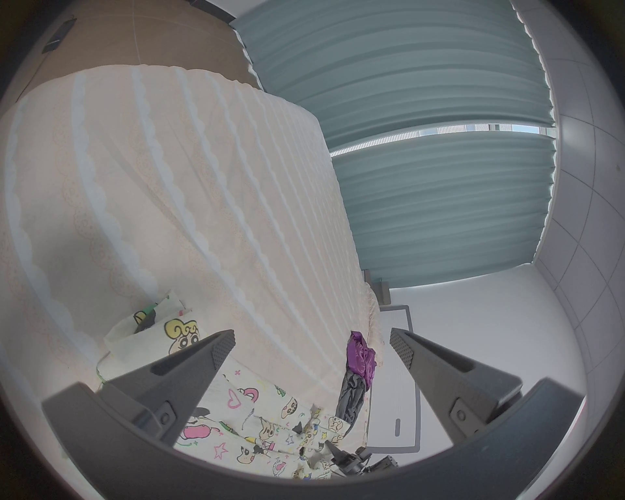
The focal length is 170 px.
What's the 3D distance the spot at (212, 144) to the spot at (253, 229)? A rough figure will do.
approx 14 centimeters
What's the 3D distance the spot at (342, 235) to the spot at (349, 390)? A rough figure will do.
approx 77 centimeters
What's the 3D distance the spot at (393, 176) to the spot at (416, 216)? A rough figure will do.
approx 46 centimeters
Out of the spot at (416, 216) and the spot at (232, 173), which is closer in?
Looks like the spot at (232, 173).
